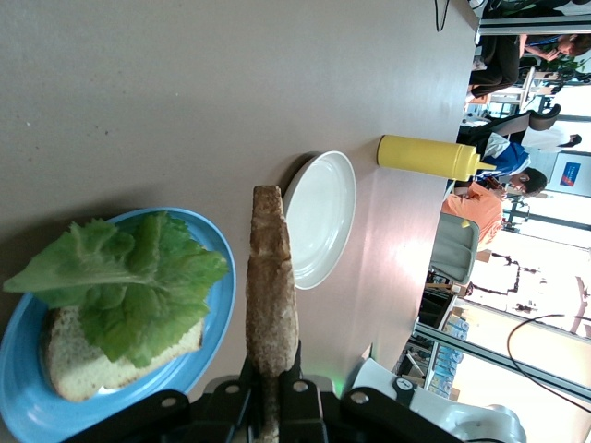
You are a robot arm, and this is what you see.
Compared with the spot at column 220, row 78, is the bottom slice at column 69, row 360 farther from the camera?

no

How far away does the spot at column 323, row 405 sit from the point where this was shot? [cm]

~11.5 centimeters

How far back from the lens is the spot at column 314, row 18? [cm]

~42.4 centimeters

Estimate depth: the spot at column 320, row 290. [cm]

~62.6 centimeters

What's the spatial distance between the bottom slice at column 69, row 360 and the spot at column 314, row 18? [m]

~0.425 meters

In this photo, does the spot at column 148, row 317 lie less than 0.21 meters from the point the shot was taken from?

no

